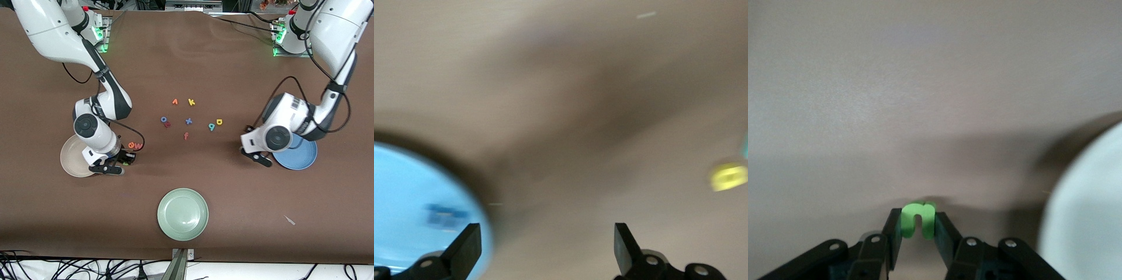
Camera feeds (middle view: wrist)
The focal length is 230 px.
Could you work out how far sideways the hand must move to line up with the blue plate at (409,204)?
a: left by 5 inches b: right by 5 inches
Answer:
a
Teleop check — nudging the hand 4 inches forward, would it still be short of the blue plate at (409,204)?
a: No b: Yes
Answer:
a
